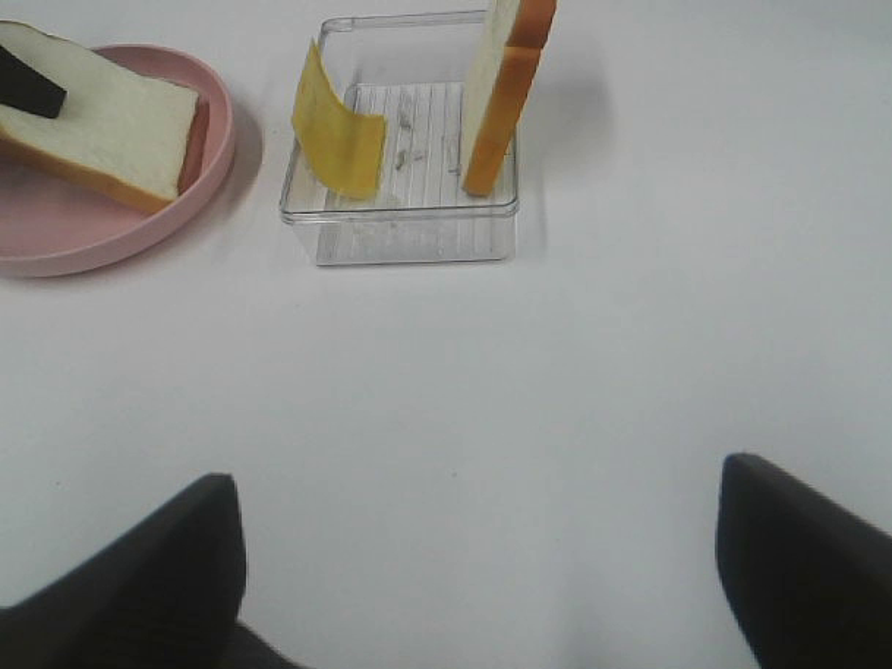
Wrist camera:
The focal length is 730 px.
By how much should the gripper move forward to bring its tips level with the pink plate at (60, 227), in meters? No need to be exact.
Approx. 0.37 m.

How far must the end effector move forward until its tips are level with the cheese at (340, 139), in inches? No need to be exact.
I'd say 16 in.

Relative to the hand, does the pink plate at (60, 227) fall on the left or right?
Left.

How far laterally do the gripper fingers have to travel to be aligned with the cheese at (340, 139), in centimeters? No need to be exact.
I'd say 8 cm left.

